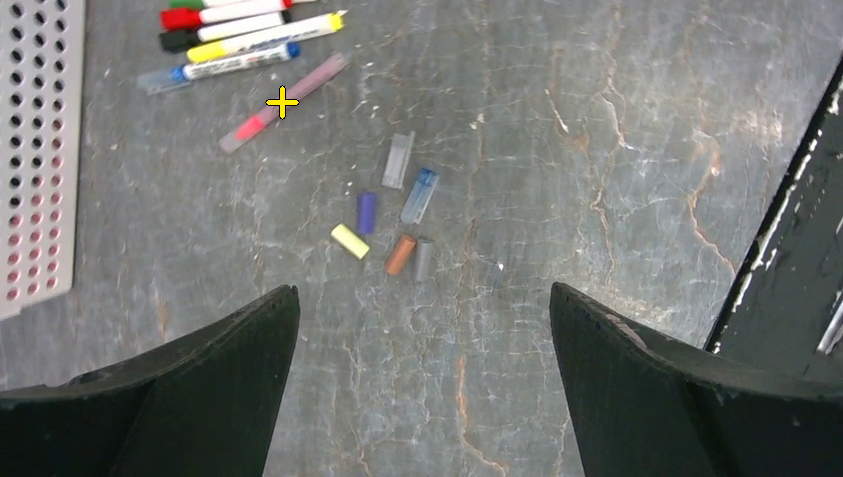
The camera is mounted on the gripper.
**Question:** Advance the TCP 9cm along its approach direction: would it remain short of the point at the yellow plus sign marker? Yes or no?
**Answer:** yes

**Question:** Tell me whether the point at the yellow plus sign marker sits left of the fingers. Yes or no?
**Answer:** yes

